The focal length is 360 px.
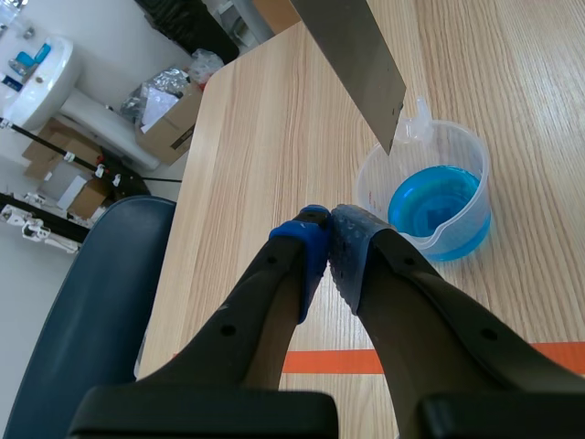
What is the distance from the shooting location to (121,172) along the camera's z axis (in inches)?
84.33

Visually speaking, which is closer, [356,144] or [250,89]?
[356,144]

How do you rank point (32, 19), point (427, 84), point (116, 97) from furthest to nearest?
point (116, 97) → point (32, 19) → point (427, 84)

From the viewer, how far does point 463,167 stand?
29.2 cm

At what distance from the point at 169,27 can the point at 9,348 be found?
185.8cm

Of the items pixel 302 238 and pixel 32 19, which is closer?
pixel 302 238

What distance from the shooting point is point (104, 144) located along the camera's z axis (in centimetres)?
229.6

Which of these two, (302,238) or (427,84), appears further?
(427,84)

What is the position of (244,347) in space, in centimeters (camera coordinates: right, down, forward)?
(-0.9, 2.2, 6.4)

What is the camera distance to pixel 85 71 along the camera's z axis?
82.14 inches

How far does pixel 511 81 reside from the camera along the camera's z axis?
33.9 centimetres

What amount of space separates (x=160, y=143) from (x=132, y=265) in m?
1.855

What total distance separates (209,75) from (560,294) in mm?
2256

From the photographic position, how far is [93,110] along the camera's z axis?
6.756 ft

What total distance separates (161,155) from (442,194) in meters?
2.224

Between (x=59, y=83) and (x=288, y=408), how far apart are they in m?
2.286

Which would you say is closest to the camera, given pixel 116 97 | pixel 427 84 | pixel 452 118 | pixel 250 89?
pixel 452 118

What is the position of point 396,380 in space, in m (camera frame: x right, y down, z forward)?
(0.026, 0.040, 0.091)

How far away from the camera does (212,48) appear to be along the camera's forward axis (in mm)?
2268

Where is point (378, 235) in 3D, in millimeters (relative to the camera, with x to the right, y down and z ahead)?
(23, 3, 101)

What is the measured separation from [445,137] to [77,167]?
231.8 centimetres

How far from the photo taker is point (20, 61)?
6.421ft

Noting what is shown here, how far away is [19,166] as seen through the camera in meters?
2.059
